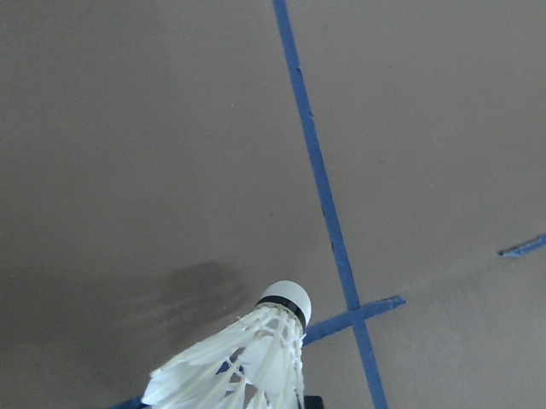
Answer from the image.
depth at the spot at (x=105, y=358) (metres): 0.19
which nearer the spot at (x=12, y=380) or the spot at (x=230, y=169): spot at (x=12, y=380)
distance camera to the spot at (x=264, y=157) (metres): 0.25
the spot at (x=420, y=220) depth estimate (metres): 0.30
the spot at (x=12, y=380) to the spot at (x=105, y=358) straight line (metres): 0.04
closest to lens, the spot at (x=120, y=87) or the spot at (x=403, y=235): spot at (x=120, y=87)
